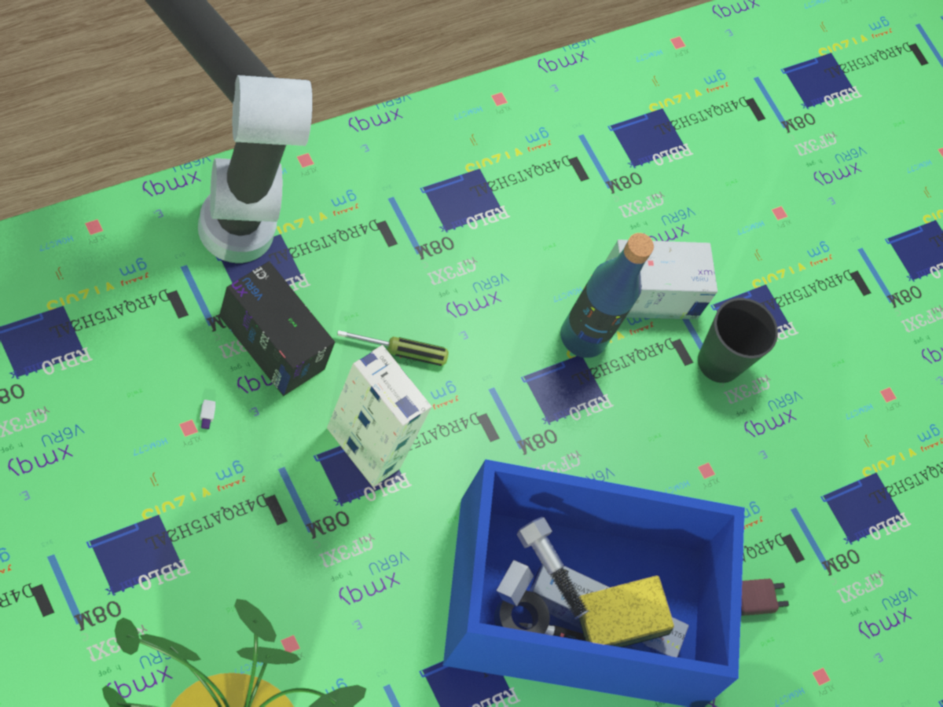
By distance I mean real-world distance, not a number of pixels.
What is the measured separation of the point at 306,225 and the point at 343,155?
113 millimetres

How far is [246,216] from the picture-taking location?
227.3 centimetres

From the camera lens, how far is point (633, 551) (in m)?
2.305

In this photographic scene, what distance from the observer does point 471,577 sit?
2.124 meters

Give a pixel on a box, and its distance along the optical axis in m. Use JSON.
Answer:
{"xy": [378, 415], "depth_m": 2.153}

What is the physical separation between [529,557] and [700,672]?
0.252 meters

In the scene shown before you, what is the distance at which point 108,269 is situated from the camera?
7.586 ft

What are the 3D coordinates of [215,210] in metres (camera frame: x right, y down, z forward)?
(-0.290, -0.162, 2.260)

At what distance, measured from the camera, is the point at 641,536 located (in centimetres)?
230.1

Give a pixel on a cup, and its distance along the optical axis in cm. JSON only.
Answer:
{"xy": [736, 339], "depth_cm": 243.9}

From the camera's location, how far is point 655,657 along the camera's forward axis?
2.126 meters

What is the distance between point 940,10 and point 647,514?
961 mm

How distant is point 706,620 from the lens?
2.248 m

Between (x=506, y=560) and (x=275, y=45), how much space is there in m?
1.340

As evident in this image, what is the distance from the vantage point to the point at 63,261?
230.3 centimetres

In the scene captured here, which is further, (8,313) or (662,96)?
(662,96)

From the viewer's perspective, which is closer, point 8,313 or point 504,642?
point 504,642

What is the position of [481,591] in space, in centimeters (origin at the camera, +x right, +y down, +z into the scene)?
(1.0, 25.3, 211.3)

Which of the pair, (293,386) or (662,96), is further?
(662,96)
